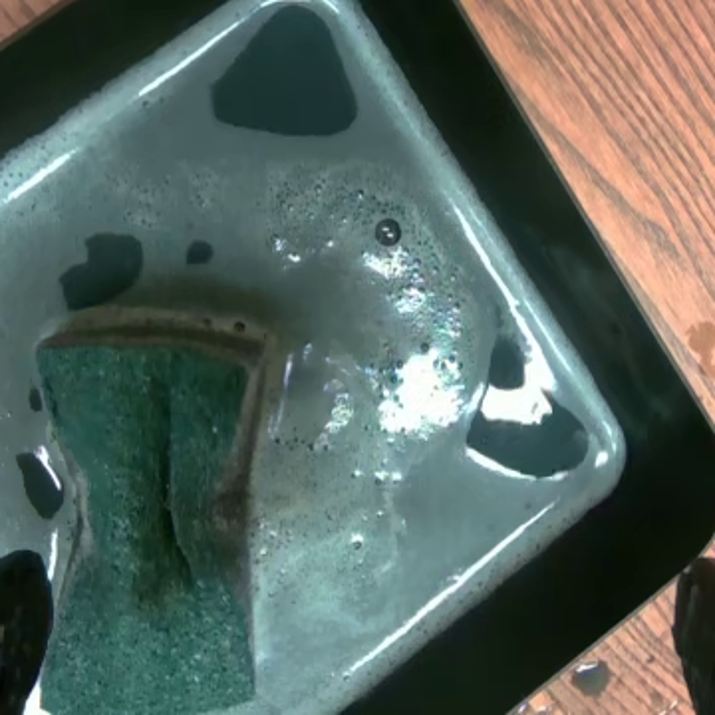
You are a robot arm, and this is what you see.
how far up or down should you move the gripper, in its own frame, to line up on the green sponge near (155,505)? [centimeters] 2.1 cm down.
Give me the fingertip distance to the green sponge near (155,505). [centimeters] ~6.7 cm.
